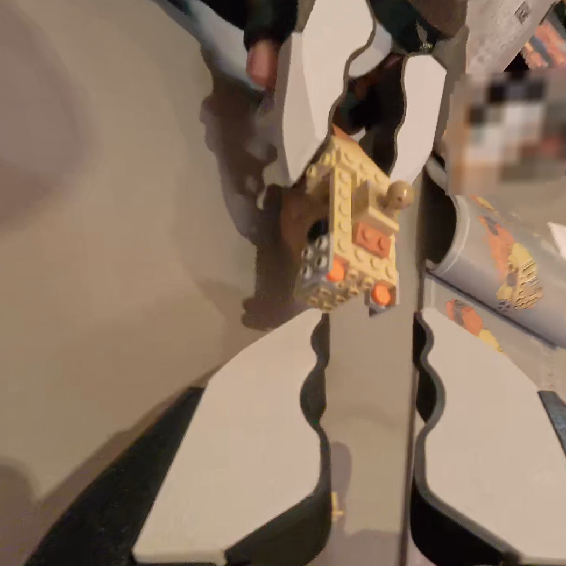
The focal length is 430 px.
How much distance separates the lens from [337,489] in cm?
17.1

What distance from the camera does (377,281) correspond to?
16.3 cm

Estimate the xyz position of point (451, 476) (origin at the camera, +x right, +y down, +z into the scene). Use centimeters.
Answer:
(2.9, 3.3, 6.6)

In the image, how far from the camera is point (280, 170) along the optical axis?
193mm

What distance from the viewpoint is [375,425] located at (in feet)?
0.64

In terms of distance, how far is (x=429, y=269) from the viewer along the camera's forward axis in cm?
26.9

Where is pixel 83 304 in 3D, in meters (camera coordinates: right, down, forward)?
(-0.070, 0.011, 0.181)

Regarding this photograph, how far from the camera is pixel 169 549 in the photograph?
0.205ft

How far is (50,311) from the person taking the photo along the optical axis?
0.17 m

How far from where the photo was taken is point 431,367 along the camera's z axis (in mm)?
93

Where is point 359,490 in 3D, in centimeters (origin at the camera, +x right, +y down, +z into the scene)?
(3.4, 9.1, 17.3)

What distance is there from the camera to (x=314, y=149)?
18.5cm
